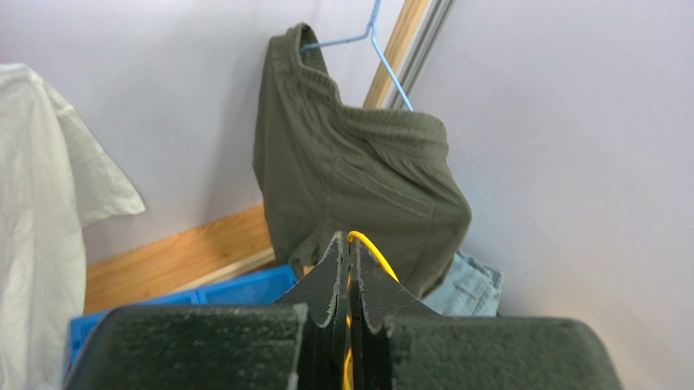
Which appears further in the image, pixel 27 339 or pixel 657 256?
pixel 657 256

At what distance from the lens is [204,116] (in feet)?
1.80

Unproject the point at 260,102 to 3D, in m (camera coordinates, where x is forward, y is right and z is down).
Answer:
(0.588, -0.153, -0.161)

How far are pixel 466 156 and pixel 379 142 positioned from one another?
43.8 centimetres

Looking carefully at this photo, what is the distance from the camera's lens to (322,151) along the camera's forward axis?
1.456ft

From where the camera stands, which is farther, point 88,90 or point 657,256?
point 657,256

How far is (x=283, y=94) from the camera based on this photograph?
1.605 ft

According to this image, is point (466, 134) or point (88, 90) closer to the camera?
point (88, 90)

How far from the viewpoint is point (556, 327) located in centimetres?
3.2

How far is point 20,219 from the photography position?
13.26 inches

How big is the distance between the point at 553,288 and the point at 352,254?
28.93 inches

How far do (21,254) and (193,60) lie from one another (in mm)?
297

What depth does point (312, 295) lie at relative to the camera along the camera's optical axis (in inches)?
3.22

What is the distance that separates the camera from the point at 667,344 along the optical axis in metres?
0.59

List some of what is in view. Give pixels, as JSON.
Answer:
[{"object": "yellow cable", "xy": [375, 252]}]

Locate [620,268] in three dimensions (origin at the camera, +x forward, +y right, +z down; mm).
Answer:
(601, 464, 121)

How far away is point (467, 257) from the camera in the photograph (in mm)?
794

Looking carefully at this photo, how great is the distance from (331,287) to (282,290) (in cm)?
54.8
